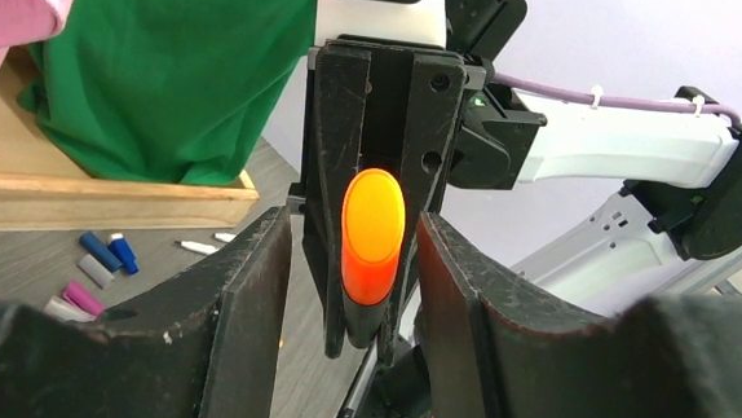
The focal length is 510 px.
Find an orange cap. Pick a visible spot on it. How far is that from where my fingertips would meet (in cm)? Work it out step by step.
Where the fingertips would meet: pixel (352, 219), depth ≈ 14.9 cm
Orange cap: pixel (372, 205), depth ≈ 12.4 cm
Ahead = object depth − fingertip depth = 12.4 − 14.9 = -2.5 cm
Right of the fingertips ≈ 0.5 cm
Down from the fingertips ≈ -0.6 cm
Distance = √(ahead² + right² + down²) = √((-2.5)² + 0.5² + (-0.6)²) = 2.6 cm
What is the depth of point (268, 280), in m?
0.105
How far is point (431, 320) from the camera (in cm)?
11.3
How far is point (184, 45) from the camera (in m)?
0.450
